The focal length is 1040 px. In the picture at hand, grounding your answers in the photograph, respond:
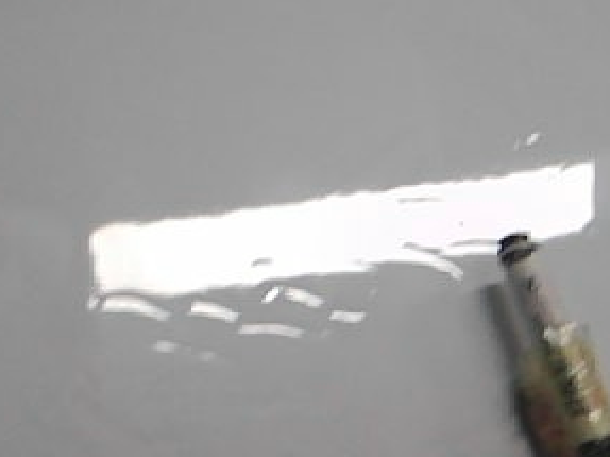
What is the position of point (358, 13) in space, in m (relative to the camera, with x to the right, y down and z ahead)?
(0.022, -0.088, 0.431)

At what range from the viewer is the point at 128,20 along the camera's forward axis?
416 millimetres

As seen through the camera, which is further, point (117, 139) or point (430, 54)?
point (430, 54)

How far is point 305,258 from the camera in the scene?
0.38 metres

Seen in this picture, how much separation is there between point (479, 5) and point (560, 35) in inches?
1.45

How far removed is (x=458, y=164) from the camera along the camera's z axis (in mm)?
403

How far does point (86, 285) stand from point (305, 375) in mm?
78

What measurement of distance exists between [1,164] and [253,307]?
0.10m

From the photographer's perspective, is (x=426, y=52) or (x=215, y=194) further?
(x=426, y=52)

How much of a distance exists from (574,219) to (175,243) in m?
0.15

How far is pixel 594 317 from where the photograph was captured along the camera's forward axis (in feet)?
1.24

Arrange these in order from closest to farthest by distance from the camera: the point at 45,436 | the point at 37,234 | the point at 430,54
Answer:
the point at 45,436 < the point at 37,234 < the point at 430,54

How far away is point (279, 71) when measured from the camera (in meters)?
0.41

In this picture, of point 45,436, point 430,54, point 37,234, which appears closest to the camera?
point 45,436

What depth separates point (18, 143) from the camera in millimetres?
385

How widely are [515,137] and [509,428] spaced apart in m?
0.12

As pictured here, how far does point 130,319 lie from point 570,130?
18.9cm

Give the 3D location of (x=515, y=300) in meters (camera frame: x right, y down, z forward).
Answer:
(0.077, 0.027, 0.377)

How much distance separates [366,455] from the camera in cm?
34.4

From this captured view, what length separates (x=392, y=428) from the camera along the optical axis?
350 mm

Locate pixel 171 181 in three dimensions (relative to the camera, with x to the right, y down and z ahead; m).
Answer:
(-0.047, -0.017, 0.384)

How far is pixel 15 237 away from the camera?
36.6 cm

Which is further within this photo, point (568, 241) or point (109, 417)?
point (568, 241)
